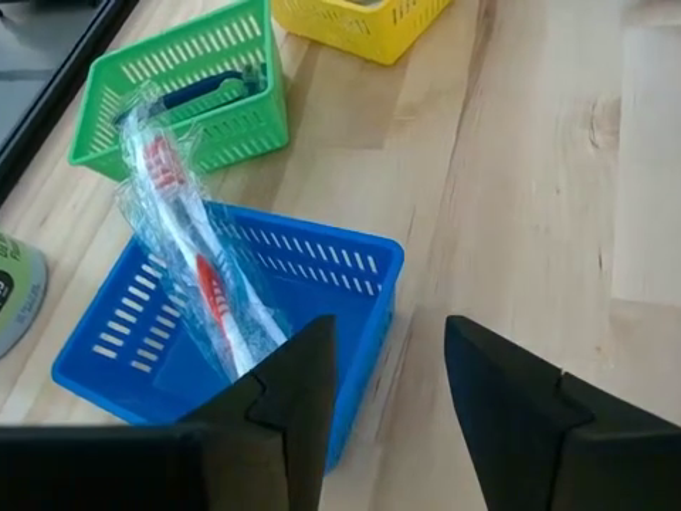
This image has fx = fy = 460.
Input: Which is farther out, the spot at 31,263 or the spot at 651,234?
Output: It's the spot at 31,263.
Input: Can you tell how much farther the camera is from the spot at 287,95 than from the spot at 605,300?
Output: My estimate is 14.3 centimetres.
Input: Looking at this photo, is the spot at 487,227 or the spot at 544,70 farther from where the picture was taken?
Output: It's the spot at 544,70.
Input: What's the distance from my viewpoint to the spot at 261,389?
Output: About 7.0 centimetres.
